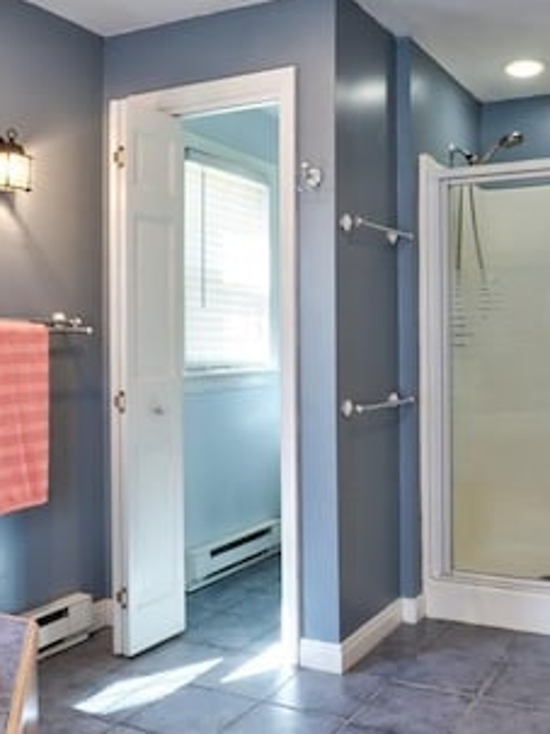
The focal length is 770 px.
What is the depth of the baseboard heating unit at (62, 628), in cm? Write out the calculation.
Edge pixels: (36, 633), (96, 609)
Physical size ≈ 24.7 cm
Apparent size = sqrt((96 - 36)^2 + (633 - 609)^2) = 65 px
Distance from the camera = focal length * physical size / apparent size = 770 * 24.7 / 65 = 292.6 cm
